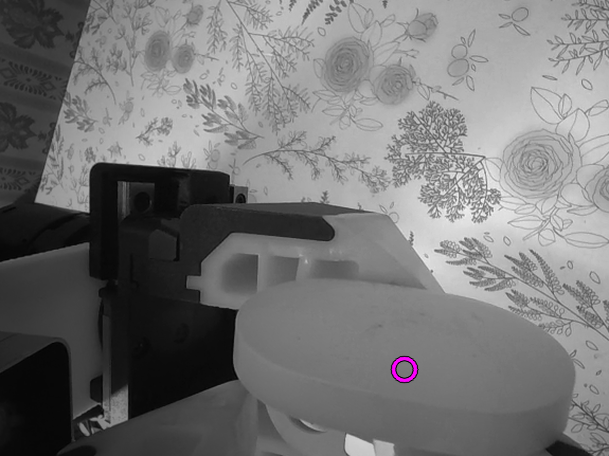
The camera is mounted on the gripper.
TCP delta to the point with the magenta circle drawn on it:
right 1 in, up 1 in, back 1 in
